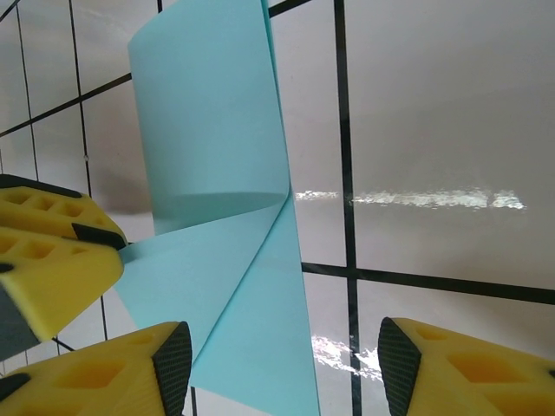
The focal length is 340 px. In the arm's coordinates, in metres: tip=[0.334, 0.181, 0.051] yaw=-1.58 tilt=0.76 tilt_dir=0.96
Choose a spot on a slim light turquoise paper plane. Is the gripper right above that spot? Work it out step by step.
Slim light turquoise paper plane: at (218, 269)
Going straight down, the gripper lands at: (351, 299)
Error right in the picture ≈ -0.069 m
Error up in the picture ≈ 0.002 m
Picture right, in the arm's axes = (cos(yaw), sin(yaw)) = (cos(-1.58), sin(-1.58)) = (-0.009, -1.000)
Picture up, in the arm's axes = (-sin(yaw), cos(yaw)) = (1.000, -0.009)
Move = error right * picture right + error up * picture up = -0.069 * (-0.009, -1.000) + 0.002 * (1.000, -0.009) = (0.003, 0.069) m
Target = tip + move = (0.334, 0.181) + (0.003, 0.069) = (0.337, 0.250) m
Length of the move = sqrt(0.003^2 + 0.069^2) = 0.069 m
Lined up (within 0.02 m)? 0.069 >= 0.02, so no
